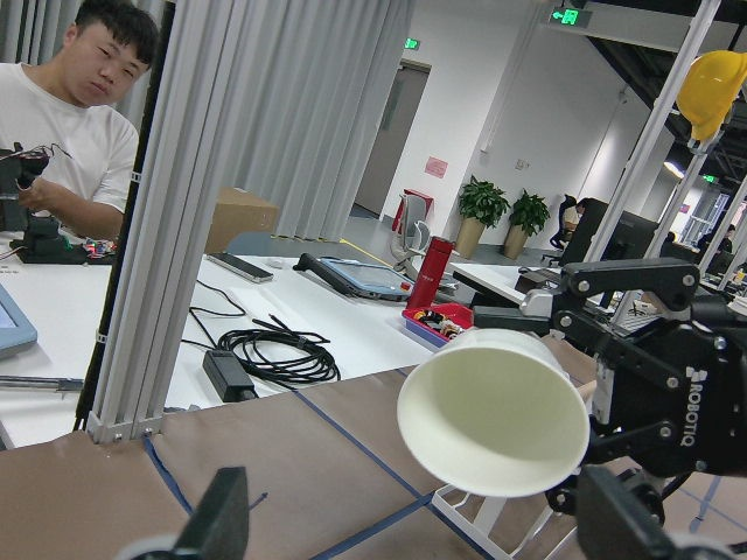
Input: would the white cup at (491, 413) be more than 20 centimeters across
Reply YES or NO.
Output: NO.
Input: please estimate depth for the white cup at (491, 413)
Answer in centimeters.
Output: 32.1
